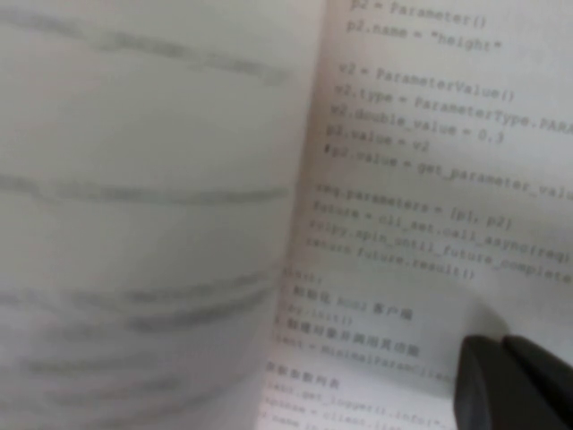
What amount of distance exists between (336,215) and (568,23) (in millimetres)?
58

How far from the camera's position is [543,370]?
0.097m

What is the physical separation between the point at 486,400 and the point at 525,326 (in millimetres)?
30

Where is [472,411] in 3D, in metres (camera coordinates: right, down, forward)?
(0.036, 0.035, 0.105)

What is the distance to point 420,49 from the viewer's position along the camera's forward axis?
11.0 centimetres

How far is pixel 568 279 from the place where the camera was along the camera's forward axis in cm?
11.1

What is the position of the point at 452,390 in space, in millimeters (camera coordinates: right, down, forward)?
(37, 36, 120)

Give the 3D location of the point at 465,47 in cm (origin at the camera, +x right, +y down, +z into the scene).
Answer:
(3.6, -3.5, 10.8)

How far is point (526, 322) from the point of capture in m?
0.114

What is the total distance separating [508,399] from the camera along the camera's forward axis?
3.44 inches

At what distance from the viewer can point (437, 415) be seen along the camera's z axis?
0.122 m

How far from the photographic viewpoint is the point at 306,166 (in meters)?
0.117

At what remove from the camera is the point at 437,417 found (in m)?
0.122

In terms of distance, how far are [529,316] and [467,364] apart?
0.017 m

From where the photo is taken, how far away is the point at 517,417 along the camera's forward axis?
82 millimetres

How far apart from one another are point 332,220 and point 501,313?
0.040 m
